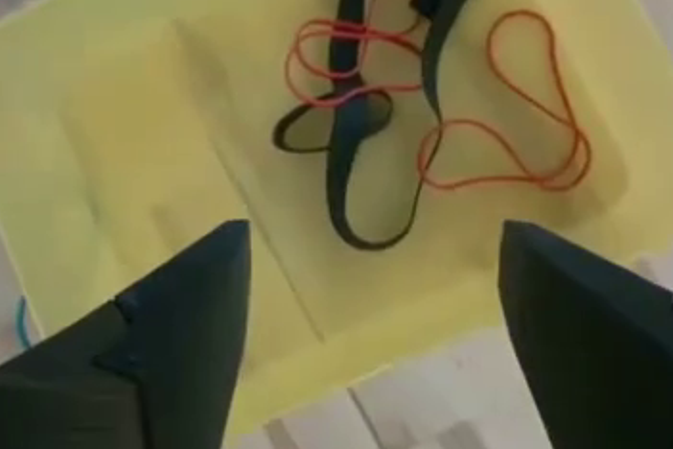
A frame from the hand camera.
Question: what is distance of the yellow tray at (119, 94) to the camera
Spell it out.
Answer: Twelve inches.

Question: How far across, left or right, is the yellow tray from the jaws? Spell it out.
Answer: Left: four inches.

